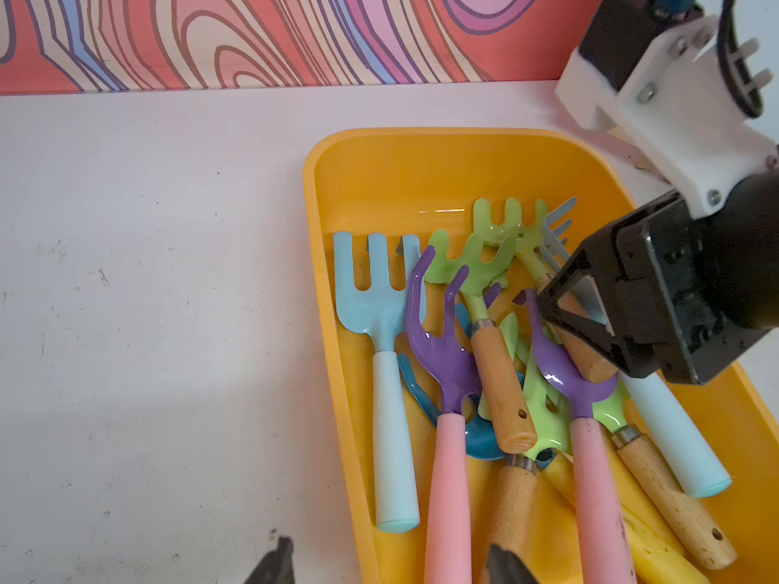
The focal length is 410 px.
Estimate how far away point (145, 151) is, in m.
0.362
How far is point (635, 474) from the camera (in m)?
0.278
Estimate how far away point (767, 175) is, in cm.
16.2
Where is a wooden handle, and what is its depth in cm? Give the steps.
Location: (493, 363)
Endpoints: (480, 328), (522, 453)
Size in the image = √((522 − 480)² + (453 − 328)²) = 132 px
Real size ≈ 8.3 cm
Distance from the camera = focal length × real size / size in the image = 410 × 8.3 / 132 = 25.8 cm
